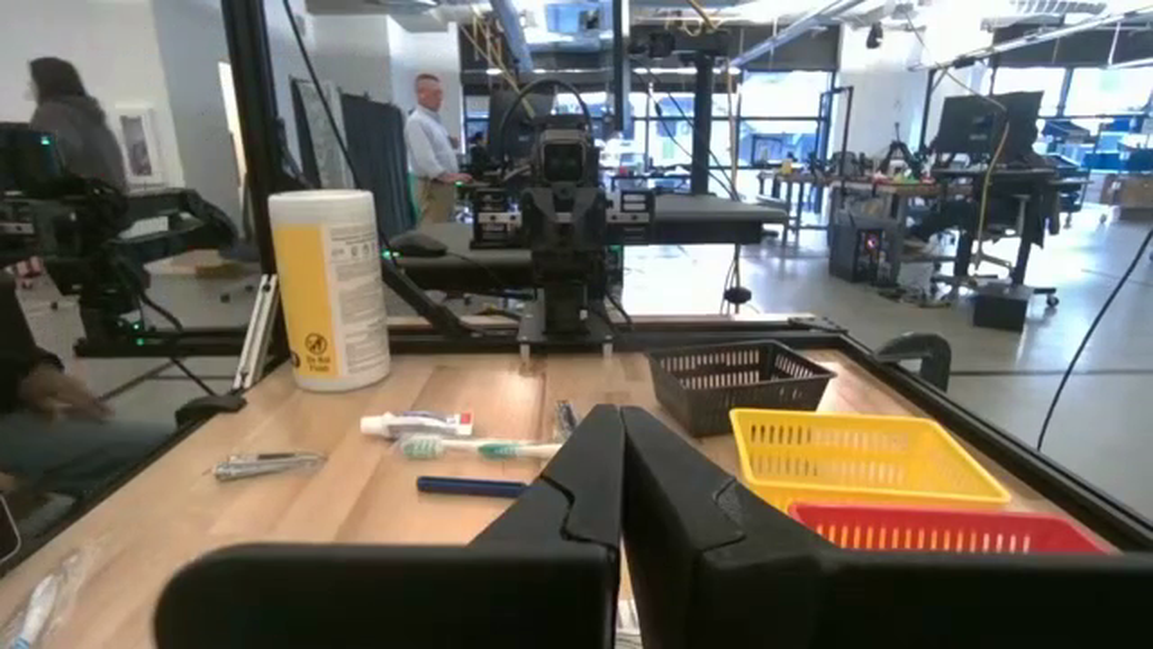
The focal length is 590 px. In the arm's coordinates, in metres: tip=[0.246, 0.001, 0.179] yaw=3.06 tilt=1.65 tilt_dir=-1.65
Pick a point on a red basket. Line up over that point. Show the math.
Red basket: pixel (862, 529)
Going straight down, the gripper lands: below the picture
Offset right in the picture ≈ 0.154 m
Offset up in the picture ≈ 0.188 m
Picture right, in the arm's axes = (cos(yaw), sin(yaw)) = (cos(3.06), sin(3.06)) = (-0.997, 0.082)
Picture up, in the arm's axes = (-sin(yaw), cos(yaw)) = (-0.082, -0.997)
Move = offset right × picture right + offset up × picture up = 0.154 × (-0.997, 0.082) + 0.188 × (-0.082, -0.997) = (-0.169, -0.175) m
Goal = tip + move = (0.246, 0.001) + (-0.169, -0.175) = (0.077, -0.174) m
Length of the move = √((-0.169)² + (-0.175)²) = 0.243 m
Lined up already (within 0.02 m)? 0.243 ≥ 0.02, so no
